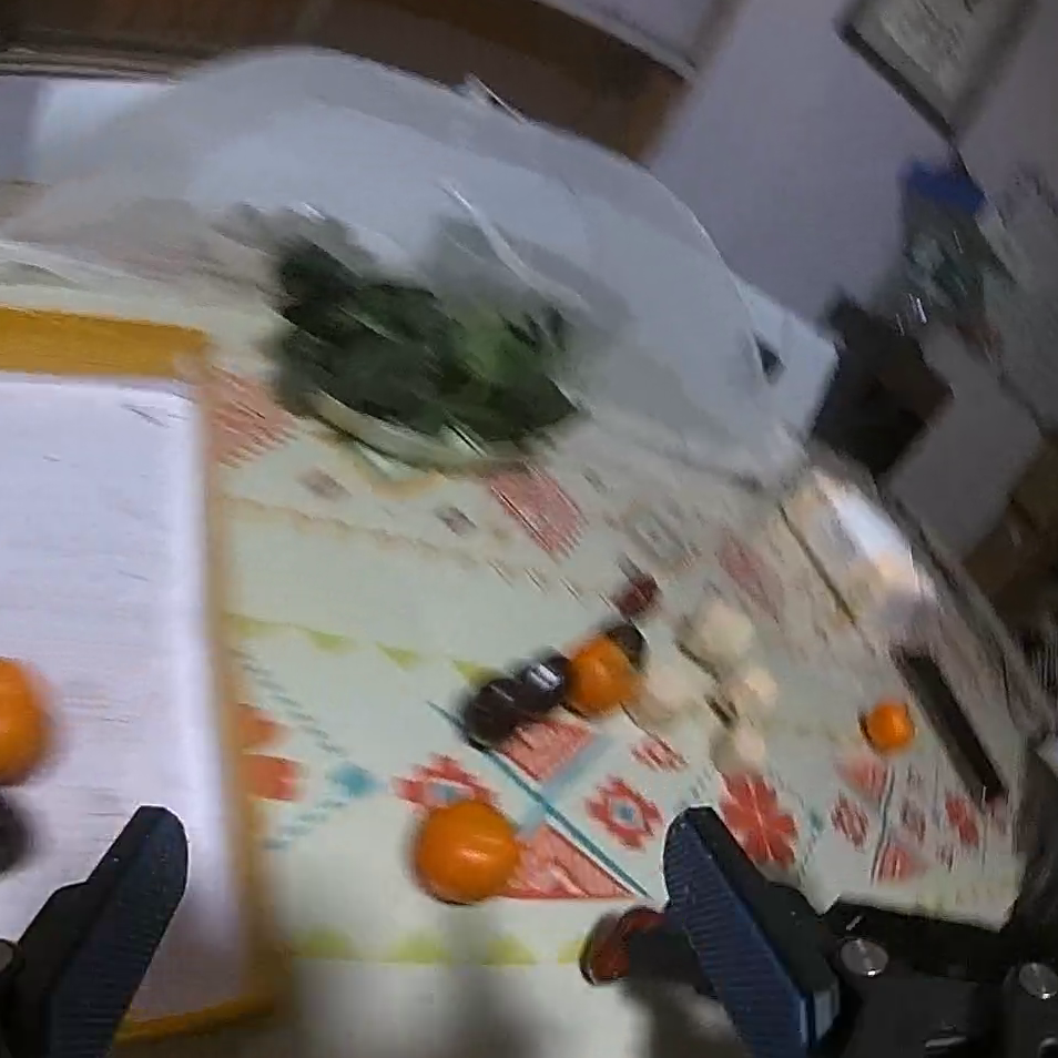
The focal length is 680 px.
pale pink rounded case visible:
NO.
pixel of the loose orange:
column 469, row 852
